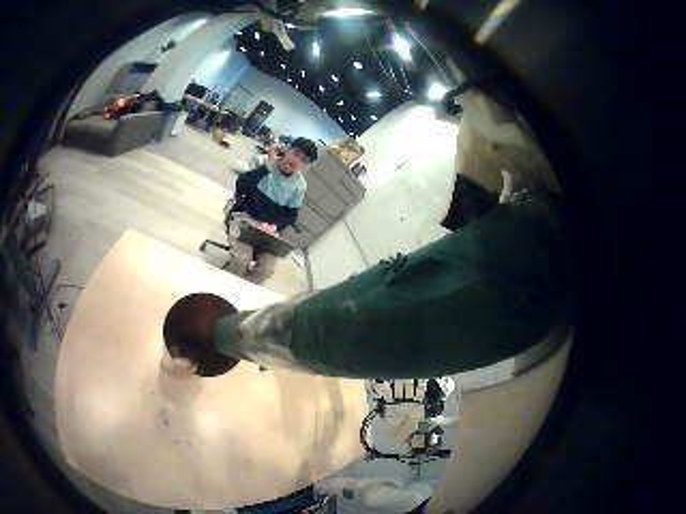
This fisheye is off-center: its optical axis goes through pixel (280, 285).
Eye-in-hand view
Q1. So how much further back is point <273, 153> than point <273, 401>, then?
(A) 43.1 cm
(B) 87.2 cm
(C) 176.4 cm
(D) 21.3 cm
A1. A

Q2. Depth-wise, how much farther is point <281, 281> than point <204, 395>?
(A) 324.3 cm
(B) 38.6 cm
(C) 159.6 cm
(D) 78.5 cm
A2. C

Q3. Depth of point <329, 180> from the viewer?
(A) 104.1 cm
(B) 60.1 cm
(C) 180.5 cm
(D) 312.8 cm
A3. C

Q4. Which is closer to where the photo was taken from, point <384, 405> or point <230, 146>?
(A) point <384, 405>
(B) point <230, 146>
A4. A

Q5. How far apart are point <204, 395> and point <329, 180> in real space, point to point?
(A) 114.5 cm
(B) 233.6 cm
(C) 476.4 cm
A5. B

